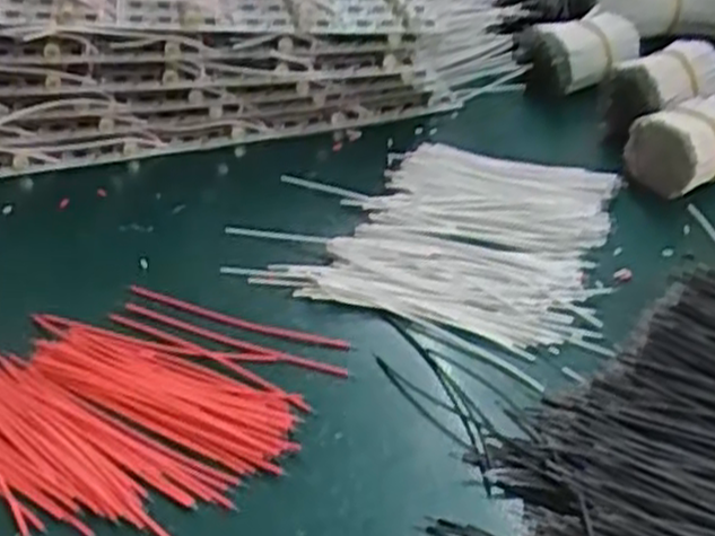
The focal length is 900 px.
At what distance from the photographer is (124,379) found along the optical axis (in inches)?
10.58

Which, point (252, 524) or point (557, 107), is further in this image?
point (557, 107)

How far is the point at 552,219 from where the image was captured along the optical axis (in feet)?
1.114

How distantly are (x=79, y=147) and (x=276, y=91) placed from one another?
8.9 cm

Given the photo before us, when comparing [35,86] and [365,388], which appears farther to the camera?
[35,86]

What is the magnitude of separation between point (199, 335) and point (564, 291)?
122 millimetres

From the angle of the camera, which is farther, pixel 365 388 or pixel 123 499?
pixel 365 388

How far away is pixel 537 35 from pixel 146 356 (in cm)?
26.3

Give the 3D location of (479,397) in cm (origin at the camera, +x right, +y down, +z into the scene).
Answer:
(3.5, 3.8, 26.0)

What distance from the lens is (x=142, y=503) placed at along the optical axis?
230 millimetres

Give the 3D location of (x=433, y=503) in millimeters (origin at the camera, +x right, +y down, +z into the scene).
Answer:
(19, 61, 230)

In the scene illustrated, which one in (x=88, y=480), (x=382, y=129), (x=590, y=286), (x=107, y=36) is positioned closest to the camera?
(x=88, y=480)

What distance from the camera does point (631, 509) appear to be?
215 mm

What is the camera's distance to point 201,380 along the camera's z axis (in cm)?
26.9

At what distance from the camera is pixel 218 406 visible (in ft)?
0.850

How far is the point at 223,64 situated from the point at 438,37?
97 millimetres

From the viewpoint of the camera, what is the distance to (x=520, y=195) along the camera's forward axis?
355mm

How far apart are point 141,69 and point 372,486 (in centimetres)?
22.2

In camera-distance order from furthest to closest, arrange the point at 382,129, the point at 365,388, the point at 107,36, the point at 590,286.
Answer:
the point at 382,129 → the point at 107,36 → the point at 590,286 → the point at 365,388

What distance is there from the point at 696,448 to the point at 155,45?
0.264m

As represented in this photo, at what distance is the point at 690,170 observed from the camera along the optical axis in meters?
0.345

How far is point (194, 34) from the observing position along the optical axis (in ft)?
1.222

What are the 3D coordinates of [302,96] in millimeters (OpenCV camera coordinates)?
(-25, -77, 403)
